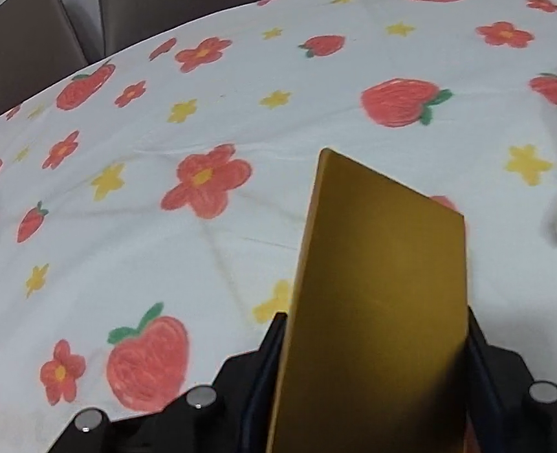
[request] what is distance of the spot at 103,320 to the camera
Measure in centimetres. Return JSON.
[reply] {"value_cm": 18.9}
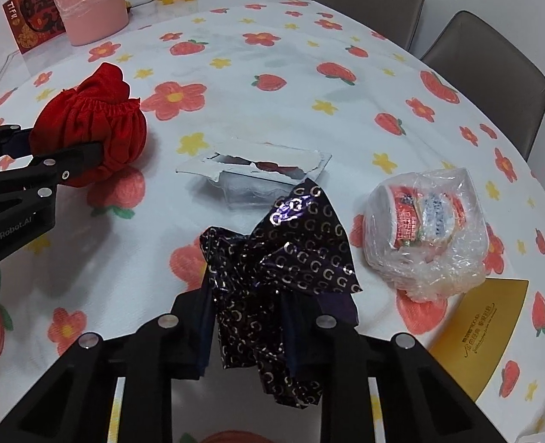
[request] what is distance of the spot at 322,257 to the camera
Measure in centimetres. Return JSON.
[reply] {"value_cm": 10.8}
